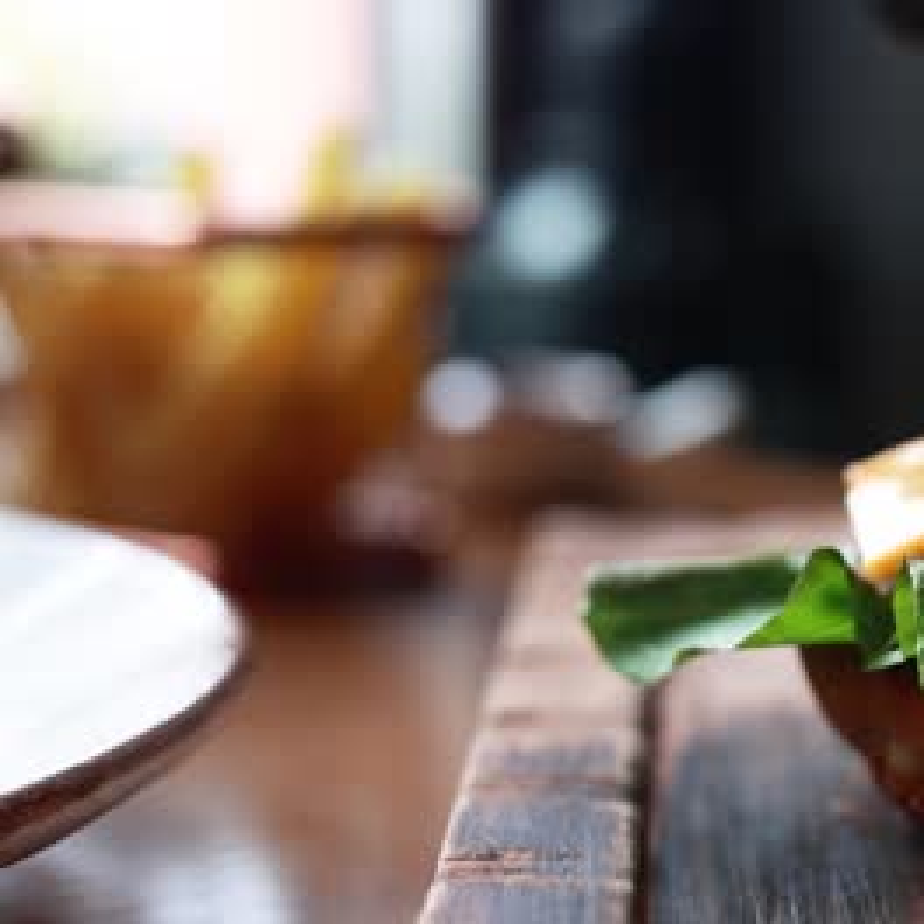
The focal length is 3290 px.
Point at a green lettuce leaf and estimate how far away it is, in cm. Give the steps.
Pixel: (733, 610)
Endpoints: (586, 614), (887, 607)
Size in the image = √((887 - 586)² + (614 - 607)²) = 301 px
True size ≈ 4.3 cm
Distance from the camera = focal length × true size / size in the image = 3290 × 4.3 / 301 = 47.0 cm
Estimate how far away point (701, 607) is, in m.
0.475
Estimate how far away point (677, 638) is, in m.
0.468
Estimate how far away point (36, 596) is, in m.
0.488
